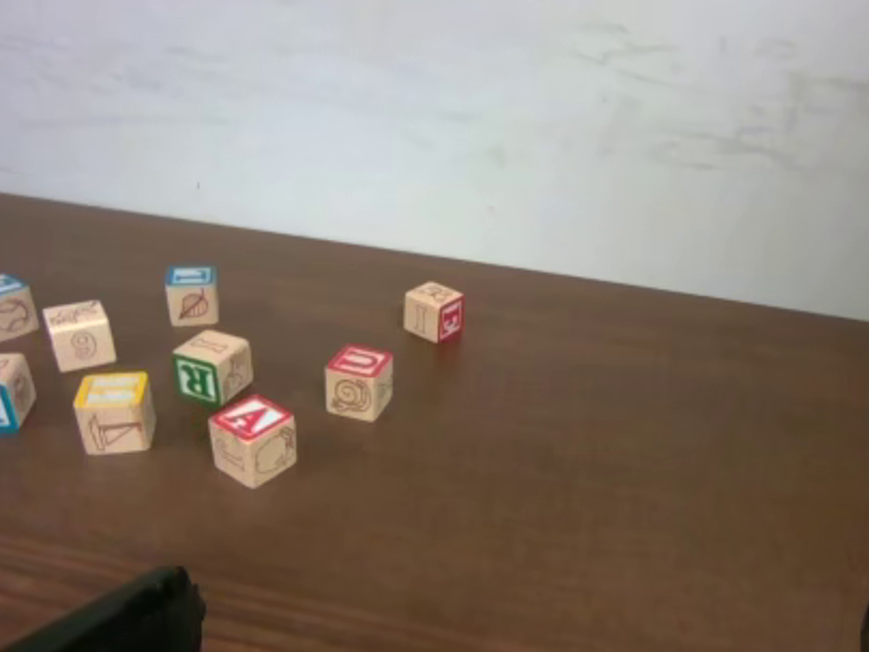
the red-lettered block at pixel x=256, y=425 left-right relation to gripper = left
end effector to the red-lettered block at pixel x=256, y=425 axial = 22 centimeters
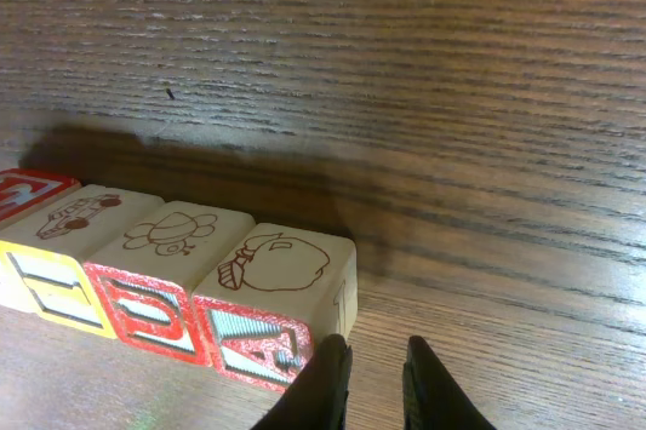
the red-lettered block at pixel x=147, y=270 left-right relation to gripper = left
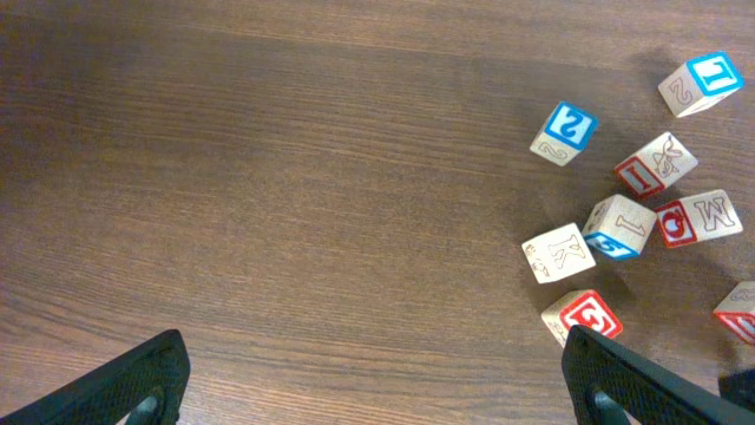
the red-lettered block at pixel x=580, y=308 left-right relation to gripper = right
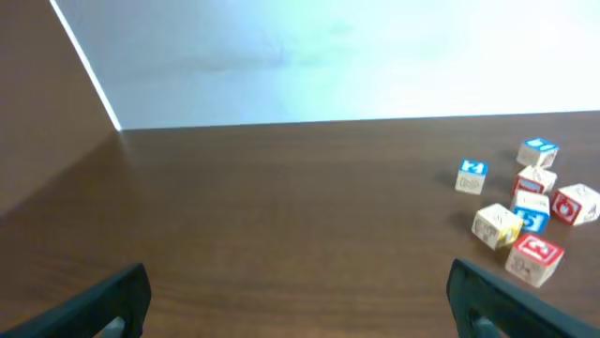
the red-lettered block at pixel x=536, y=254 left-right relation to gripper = right
